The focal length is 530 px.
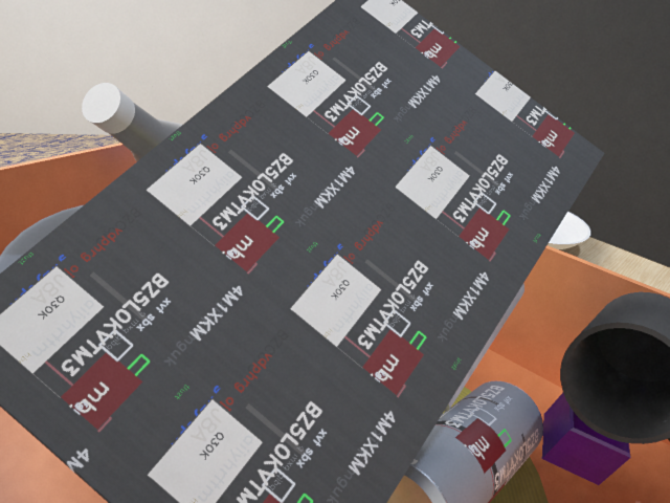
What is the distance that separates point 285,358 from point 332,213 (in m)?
0.075

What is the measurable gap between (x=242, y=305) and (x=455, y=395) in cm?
16.0

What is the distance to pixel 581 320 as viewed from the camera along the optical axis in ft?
1.388

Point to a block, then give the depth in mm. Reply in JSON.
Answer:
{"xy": [580, 444], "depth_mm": 318}

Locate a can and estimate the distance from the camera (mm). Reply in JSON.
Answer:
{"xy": [473, 447], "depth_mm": 291}

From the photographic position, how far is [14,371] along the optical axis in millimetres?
203

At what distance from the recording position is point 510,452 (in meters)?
0.310

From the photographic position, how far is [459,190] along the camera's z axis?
0.920ft

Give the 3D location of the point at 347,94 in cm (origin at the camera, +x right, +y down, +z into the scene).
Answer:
(0.7, -8.5, 28.8)

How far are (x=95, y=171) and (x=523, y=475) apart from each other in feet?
1.526

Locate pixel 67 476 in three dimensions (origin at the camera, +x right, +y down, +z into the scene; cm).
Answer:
(-17.3, 14.5, 34.4)

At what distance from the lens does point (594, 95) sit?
0.736m

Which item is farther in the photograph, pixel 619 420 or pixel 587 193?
pixel 587 193

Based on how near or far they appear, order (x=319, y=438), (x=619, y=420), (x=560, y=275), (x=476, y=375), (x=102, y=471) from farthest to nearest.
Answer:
1. (x=476, y=375)
2. (x=560, y=275)
3. (x=619, y=420)
4. (x=319, y=438)
5. (x=102, y=471)

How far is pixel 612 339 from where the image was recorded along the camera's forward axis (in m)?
0.389

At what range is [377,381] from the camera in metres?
0.232

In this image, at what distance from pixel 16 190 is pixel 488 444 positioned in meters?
0.446

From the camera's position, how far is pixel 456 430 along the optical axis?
300 mm

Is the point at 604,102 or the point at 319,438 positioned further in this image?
the point at 604,102
